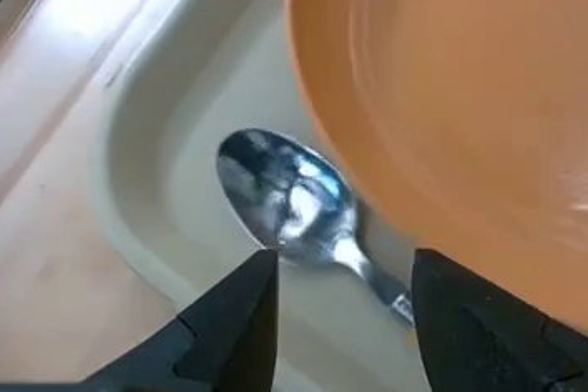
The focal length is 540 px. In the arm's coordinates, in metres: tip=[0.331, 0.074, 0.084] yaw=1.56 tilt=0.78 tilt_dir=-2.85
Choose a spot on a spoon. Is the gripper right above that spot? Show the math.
Spoon: at (291, 203)
Where the gripper would land: (405, 329)
Gap right in the image ≈ -0.039 m
Gap up in the image ≈ 0.048 m
Image right, in the arm's axes = (cos(yaw), sin(yaw)) = (cos(1.56), sin(1.56)) = (0.011, 1.000)
Image up, in the arm's axes = (-sin(yaw), cos(yaw)) = (-1.000, 0.011)
Move = gap right × image right + gap up × image up = -0.039 × (0.011, 1.000) + 0.048 × (-1.000, 0.011) = (-0.048, -0.038) m
Goal = tip + move = (0.331, 0.074) + (-0.048, -0.038) = (0.283, 0.036) m
Length of the move = √((-0.048)² + (-0.038)²) = 0.061 m
Lined up (within 0.02 m)? 0.061 ≥ 0.02, so no
